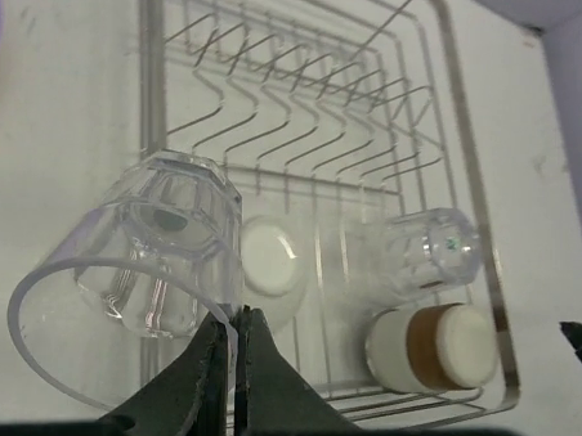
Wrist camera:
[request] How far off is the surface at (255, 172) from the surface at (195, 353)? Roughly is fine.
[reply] approximately 36 centimetres
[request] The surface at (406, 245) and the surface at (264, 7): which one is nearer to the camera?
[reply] the surface at (406, 245)
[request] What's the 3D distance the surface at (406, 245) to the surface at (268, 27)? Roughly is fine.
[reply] approximately 27 centimetres
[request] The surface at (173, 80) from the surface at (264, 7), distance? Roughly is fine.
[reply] approximately 15 centimetres
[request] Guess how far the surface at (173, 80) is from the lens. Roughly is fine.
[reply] approximately 44 centimetres
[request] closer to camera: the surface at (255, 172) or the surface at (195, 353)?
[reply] the surface at (195, 353)
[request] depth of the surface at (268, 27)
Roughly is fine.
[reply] approximately 52 centimetres
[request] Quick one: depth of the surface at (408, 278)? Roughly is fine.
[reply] approximately 42 centimetres
